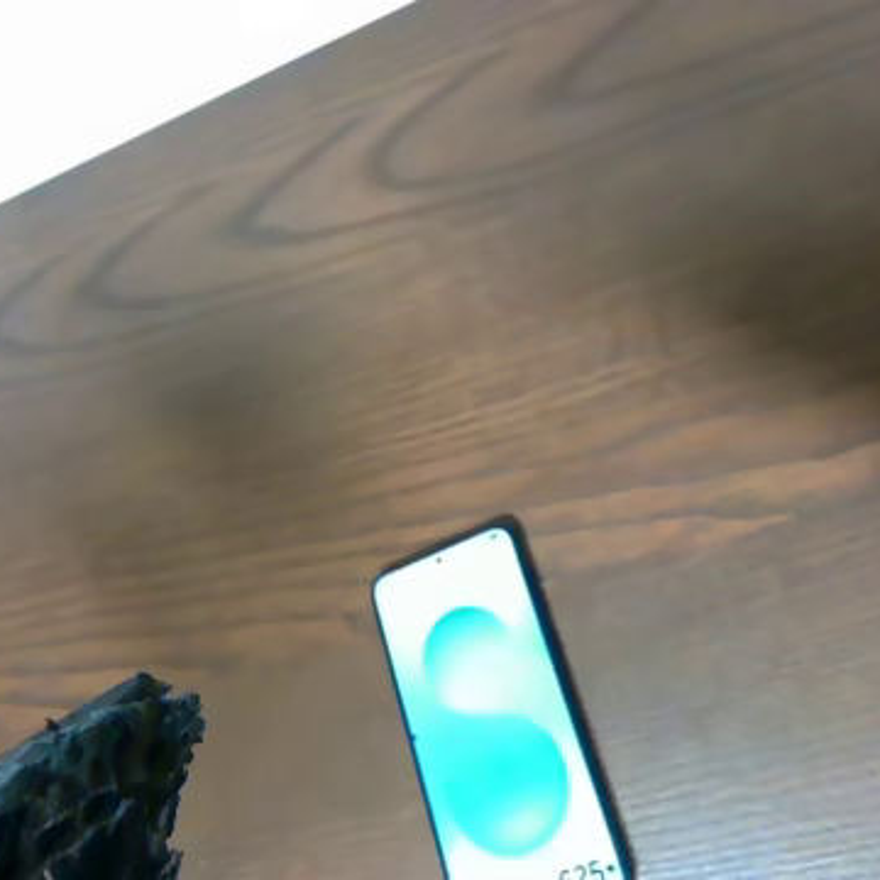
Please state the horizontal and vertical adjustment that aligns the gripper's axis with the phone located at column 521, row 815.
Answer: left: 0.010 meters, down: 0.201 meters
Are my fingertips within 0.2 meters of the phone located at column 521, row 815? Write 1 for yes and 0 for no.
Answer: 0
